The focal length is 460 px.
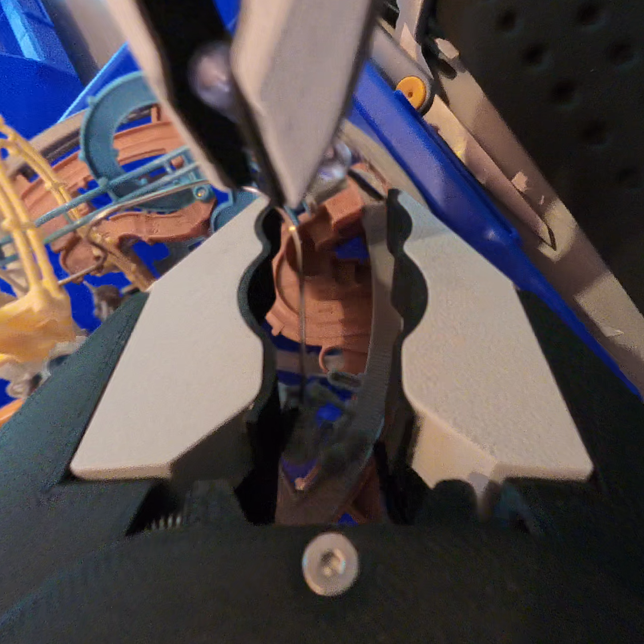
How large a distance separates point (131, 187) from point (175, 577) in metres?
0.139

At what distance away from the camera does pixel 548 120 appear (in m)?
0.178

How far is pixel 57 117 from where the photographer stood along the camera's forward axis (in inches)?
13.32

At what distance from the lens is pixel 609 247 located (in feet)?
0.570

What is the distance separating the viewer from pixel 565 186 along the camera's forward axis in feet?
0.587

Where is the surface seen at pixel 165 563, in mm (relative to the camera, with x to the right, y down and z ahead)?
(-17, 24, 55)

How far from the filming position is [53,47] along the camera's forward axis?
0.313 m

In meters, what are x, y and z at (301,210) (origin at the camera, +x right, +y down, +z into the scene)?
(-0.006, -0.034, 0.131)

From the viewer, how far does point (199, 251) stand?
105mm

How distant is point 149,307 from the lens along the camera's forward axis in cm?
9.1

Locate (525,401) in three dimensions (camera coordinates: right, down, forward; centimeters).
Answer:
(3.2, 1.1, 7.3)

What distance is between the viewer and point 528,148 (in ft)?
0.611

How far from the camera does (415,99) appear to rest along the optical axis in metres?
0.217
